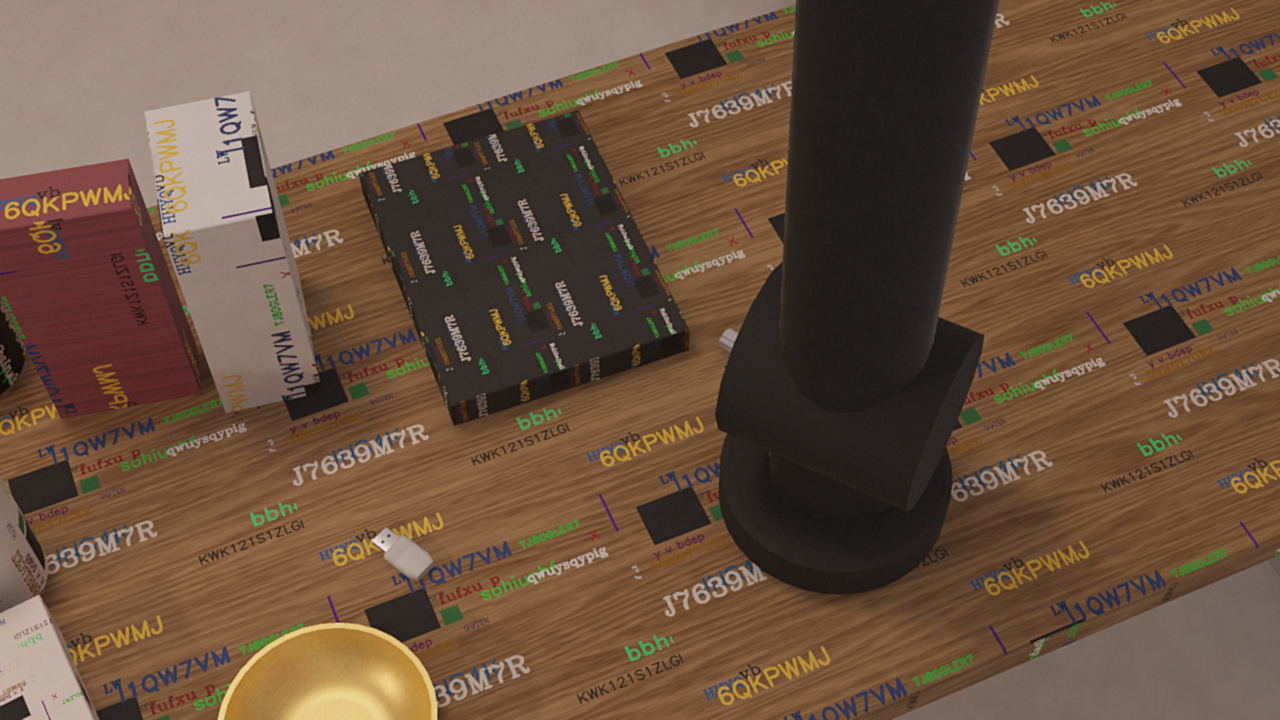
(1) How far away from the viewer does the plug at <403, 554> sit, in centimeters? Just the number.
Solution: 102.4
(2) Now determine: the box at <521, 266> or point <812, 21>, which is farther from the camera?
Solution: box at <521, 266>
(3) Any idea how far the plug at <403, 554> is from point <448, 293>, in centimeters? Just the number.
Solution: 18.2
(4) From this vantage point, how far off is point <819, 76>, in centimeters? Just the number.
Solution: 70.3
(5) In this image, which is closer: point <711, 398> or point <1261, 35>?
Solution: point <711, 398>
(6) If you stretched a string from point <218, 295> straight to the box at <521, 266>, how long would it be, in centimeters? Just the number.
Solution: 21.0
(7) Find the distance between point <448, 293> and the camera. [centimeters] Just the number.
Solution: 111.5
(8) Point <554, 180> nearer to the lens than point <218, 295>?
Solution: No.
